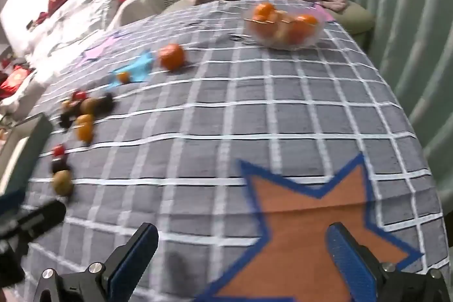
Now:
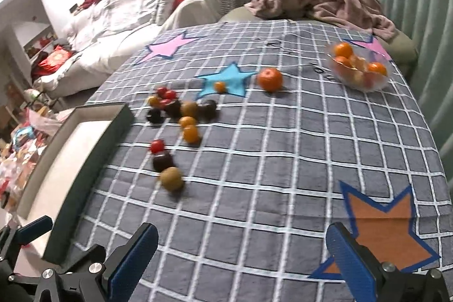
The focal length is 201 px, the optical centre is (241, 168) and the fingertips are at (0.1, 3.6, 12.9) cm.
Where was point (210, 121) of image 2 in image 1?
[107, 115]
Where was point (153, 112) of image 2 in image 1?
[64, 116]
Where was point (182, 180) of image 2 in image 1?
[71, 184]
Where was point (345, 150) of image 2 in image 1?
[252, 118]
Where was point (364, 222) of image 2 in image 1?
[282, 217]
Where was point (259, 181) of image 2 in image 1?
[137, 174]
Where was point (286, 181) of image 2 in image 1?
[165, 169]
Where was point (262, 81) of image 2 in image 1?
[162, 60]
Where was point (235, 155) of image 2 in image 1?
[119, 147]
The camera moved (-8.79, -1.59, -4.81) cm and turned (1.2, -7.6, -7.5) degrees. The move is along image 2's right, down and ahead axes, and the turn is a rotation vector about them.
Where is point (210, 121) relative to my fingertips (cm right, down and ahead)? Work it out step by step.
Same point in image 1: (107, 115)
Lens distortion: too large to triangulate
Depth by eye ~ 27.5 cm
Right of the camera ~ -4.3 cm
Down from the camera ~ -6.6 cm
Offset = (right, down, depth) - fingertips = (-4.3, -6.6, 27.5) - (0.1, 3.6, 12.9) = (-4.4, -10.2, 14.6) cm
Between the fingers? no
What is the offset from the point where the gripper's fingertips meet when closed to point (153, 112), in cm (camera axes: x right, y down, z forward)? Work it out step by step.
Same point in image 1: (64, 116)
Lens distortion: too large to triangulate
Depth by eye ~ 28.2 cm
Right of the camera ~ -13.6 cm
Down from the camera ~ -8.7 cm
Offset = (right, down, depth) - fingertips = (-13.6, -8.7, 28.2) - (0.1, 3.6, 12.9) = (-13.7, -12.3, 15.3) cm
Between the fingers? no
